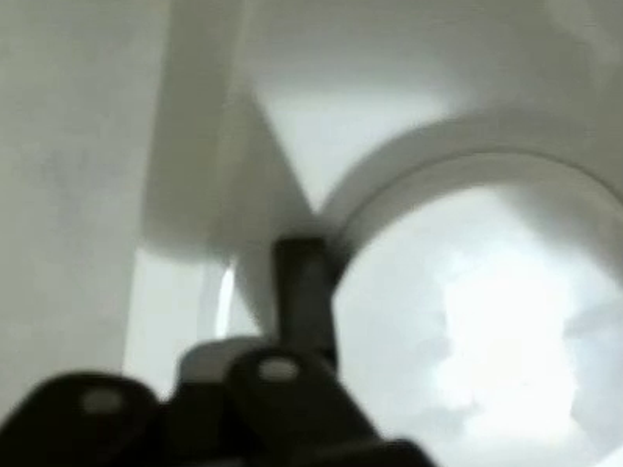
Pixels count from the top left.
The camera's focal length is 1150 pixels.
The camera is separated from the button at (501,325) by 16cm.
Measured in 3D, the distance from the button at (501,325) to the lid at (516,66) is 4cm.
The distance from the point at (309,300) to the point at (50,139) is 23cm.
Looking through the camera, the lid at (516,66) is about 15cm away.
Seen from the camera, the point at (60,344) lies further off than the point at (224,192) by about 23cm.
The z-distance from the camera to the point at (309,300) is 15cm.
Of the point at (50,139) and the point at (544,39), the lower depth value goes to the point at (544,39).
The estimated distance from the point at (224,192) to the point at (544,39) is 5cm.
